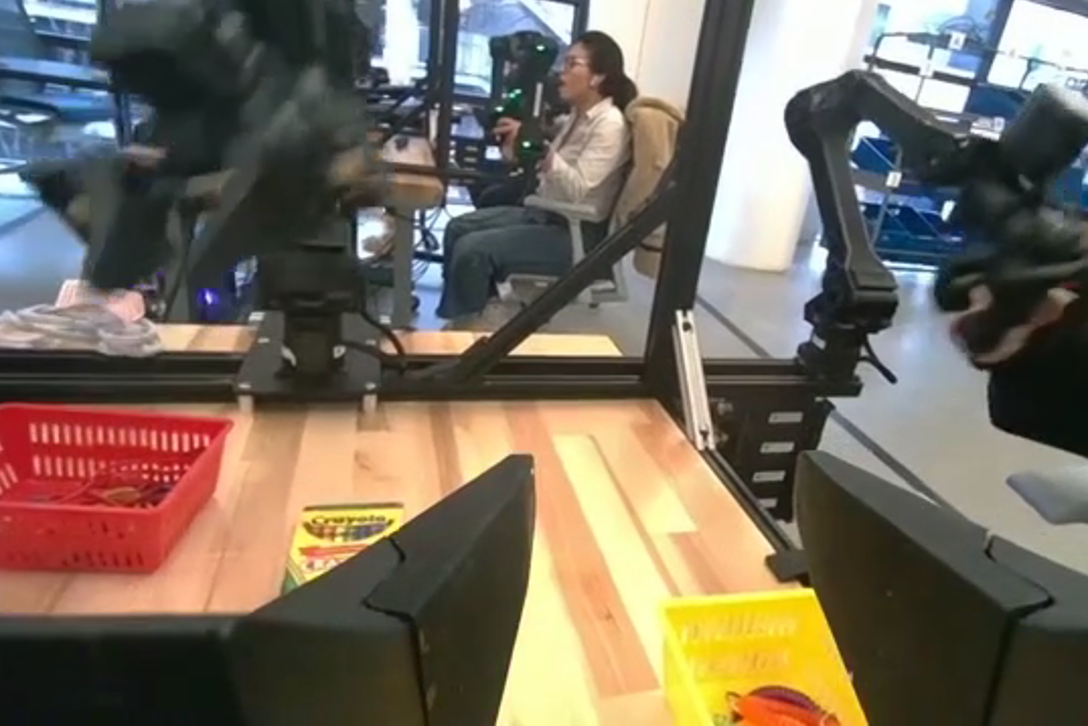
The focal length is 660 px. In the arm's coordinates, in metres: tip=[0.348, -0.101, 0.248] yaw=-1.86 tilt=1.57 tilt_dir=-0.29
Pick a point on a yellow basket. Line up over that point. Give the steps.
Yellow basket: at (746, 641)
Going straight down, the gripper lands: below the picture
Offset right in the picture ≈ 0.099 m
Offset up in the picture ≈ 0.215 m
Picture right, in the arm's axes = (cos(yaw), sin(yaw)) = (cos(-1.86), sin(-1.86)) = (-0.285, -0.958)
Picture up, in the arm's axes = (-sin(yaw), cos(yaw)) = (0.958, -0.285)
Move = offset right × picture right + offset up × picture up = 0.099 × (-0.285, -0.958) + 0.215 × (0.958, -0.285) = (0.178, -0.156) m
New position = tip + move = (0.348, -0.101) + (0.178, -0.156) = (0.526, -0.257) m
Distance to move = √(0.178² + (-0.156)²) = 0.237 m
Lined up before the move (within 0.02 m)? 0.237 ≥ 0.02, so no
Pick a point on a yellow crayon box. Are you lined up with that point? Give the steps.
Yellow crayon box: at (337, 530)
Going straight down, the gripper lands: below the picture
Offset right in the picture ≈ -0.175 m
Offset up in the picture ≈ 0.292 m
Picture right, in the arm's axes = (cos(yaw), sin(yaw)) = (cos(-1.86), sin(-1.86)) = (-0.285, -0.958)
Picture up, in the arm's axes = (-sin(yaw), cos(yaw)) = (0.958, -0.285)
Move = offset right × picture right + offset up × picture up = -0.175 × (-0.285, -0.958) + 0.292 × (0.958, -0.285) = (0.330, 0.084) m
New position = tip + move = (0.348, -0.101) + (0.330, 0.084) = (0.678, -0.017) m
Distance to move = √(0.330² + 0.084²) = 0.341 m
Lined up (within 0.02 m)? 0.341 ≥ 0.02, so no
